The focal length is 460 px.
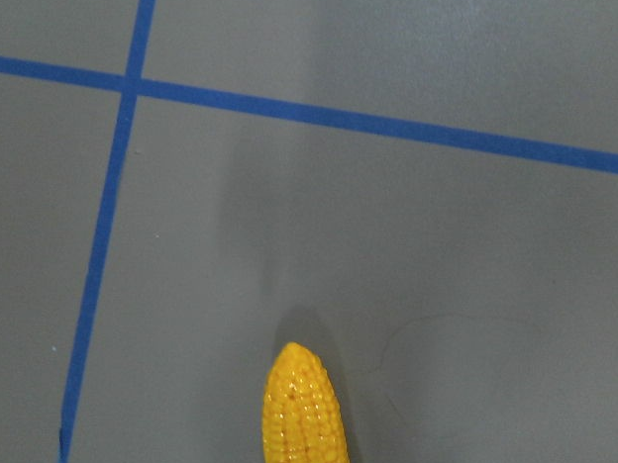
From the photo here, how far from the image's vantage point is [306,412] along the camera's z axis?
22.1cm

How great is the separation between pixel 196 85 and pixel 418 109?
0.124m

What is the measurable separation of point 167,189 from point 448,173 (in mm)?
157

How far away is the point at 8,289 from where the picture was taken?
0.280 metres

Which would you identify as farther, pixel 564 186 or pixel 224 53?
pixel 224 53

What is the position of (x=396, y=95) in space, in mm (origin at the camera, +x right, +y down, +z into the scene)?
(47, -73, 244)

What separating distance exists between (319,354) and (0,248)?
204 mm

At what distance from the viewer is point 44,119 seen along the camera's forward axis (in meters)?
0.272

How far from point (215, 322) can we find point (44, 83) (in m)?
0.175

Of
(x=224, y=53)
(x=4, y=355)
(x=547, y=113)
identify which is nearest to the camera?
(x=547, y=113)

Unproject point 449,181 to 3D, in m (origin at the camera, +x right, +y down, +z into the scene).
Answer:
(0.075, -0.027, 0.243)

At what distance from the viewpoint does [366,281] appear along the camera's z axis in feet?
0.821

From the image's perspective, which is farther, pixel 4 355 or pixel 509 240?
pixel 4 355

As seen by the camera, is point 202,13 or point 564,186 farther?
point 202,13

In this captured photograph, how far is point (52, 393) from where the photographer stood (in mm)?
278

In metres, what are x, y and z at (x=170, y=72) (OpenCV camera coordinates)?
(-0.079, -0.091, 0.261)

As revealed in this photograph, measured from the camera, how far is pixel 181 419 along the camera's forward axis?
26.8 centimetres

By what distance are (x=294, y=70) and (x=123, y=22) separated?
0.105m

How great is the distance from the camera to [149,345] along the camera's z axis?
0.269 metres

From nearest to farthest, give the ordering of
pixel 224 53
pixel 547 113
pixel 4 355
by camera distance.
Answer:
pixel 547 113, pixel 224 53, pixel 4 355

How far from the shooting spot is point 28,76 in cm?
27.3

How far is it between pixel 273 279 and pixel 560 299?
15.2 cm

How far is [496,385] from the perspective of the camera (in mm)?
243
